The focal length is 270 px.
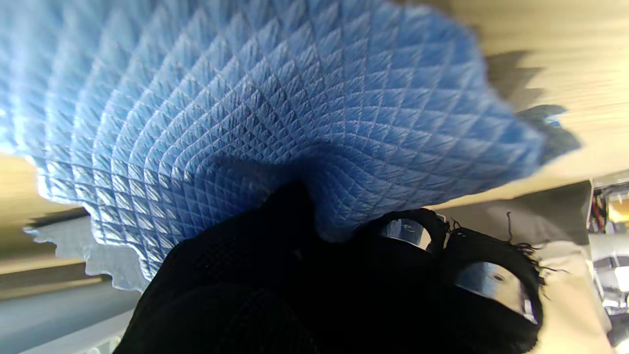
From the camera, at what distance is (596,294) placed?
434mm

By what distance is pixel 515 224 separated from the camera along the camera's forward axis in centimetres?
47.9

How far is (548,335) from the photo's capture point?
43.4 cm

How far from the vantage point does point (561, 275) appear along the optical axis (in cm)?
45.1

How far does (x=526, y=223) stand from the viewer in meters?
0.47

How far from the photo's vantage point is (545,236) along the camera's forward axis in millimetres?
466

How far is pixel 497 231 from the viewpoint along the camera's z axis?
483mm

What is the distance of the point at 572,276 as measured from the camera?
0.45 metres
